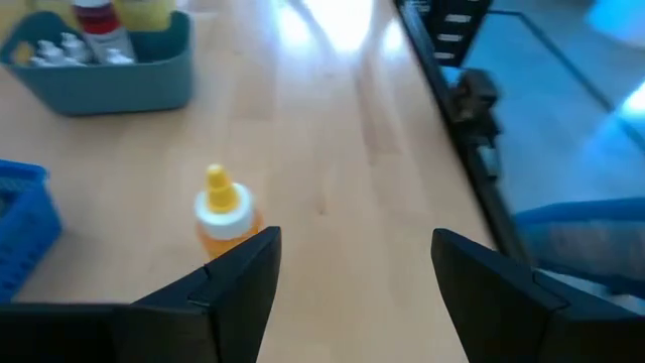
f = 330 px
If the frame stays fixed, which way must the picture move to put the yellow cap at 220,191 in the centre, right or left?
Right

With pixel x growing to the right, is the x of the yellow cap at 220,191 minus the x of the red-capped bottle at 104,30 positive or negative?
Positive

